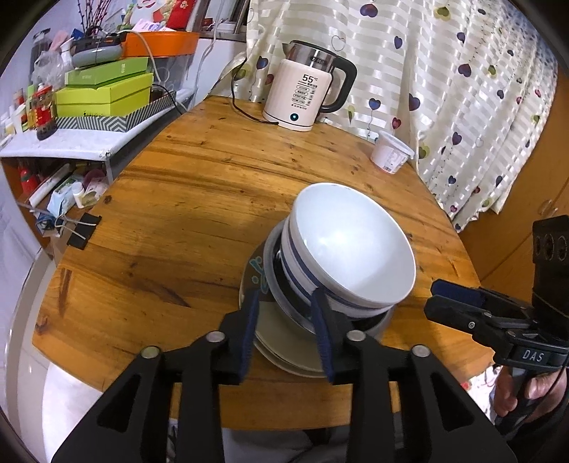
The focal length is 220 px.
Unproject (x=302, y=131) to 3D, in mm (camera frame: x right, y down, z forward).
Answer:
(51, -283, 527)

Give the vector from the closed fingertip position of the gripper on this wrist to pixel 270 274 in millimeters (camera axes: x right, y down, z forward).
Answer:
(-9, -10, 23)

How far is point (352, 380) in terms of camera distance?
6.6cm

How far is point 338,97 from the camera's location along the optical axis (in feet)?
1.666

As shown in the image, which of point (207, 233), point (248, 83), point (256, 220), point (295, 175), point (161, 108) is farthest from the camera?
point (248, 83)

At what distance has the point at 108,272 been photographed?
0.168 m

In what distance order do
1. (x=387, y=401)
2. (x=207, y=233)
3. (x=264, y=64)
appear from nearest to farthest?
(x=387, y=401) → (x=207, y=233) → (x=264, y=64)

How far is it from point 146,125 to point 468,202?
134.5 cm

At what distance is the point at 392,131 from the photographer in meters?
0.698

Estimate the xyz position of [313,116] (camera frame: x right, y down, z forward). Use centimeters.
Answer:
(8.2, -32.4, 51.3)

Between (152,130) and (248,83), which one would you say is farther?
(248,83)

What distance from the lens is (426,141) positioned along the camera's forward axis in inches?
26.85

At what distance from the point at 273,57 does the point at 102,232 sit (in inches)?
25.13

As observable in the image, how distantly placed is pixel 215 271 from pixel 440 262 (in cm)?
40.5

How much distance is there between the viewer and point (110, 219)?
0.202 metres

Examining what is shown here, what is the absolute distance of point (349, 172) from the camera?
1.477 ft

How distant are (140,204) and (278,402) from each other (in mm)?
265

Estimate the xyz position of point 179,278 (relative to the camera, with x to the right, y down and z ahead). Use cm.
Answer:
(-10.0, 3.9, 19.3)

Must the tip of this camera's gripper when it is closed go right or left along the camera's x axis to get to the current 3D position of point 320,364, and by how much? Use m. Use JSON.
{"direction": "right", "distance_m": 0.030}

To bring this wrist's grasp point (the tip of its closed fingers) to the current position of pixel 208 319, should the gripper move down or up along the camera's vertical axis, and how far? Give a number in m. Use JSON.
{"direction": "down", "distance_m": 0.038}

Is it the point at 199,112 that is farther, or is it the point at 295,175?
the point at 199,112

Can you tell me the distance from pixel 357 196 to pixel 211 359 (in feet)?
0.576

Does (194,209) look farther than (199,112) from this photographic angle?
No

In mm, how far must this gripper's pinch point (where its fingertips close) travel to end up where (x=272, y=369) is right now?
87

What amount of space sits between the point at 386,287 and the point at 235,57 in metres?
0.680

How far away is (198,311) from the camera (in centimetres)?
18.1

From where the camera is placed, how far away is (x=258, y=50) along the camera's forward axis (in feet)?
1.599
